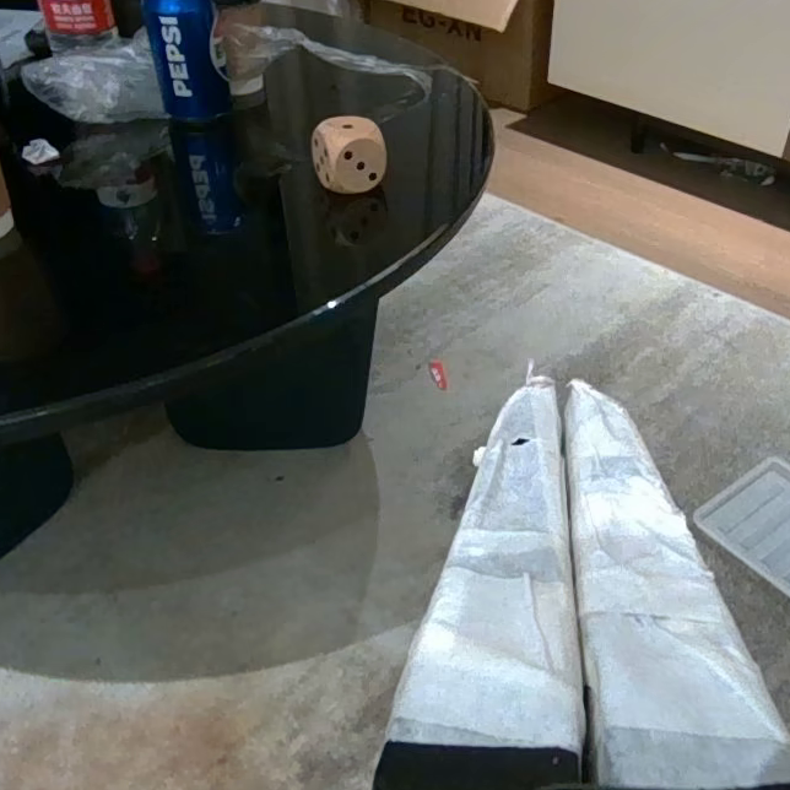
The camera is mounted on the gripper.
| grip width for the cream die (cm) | 6.2 |
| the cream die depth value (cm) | 63.1 |
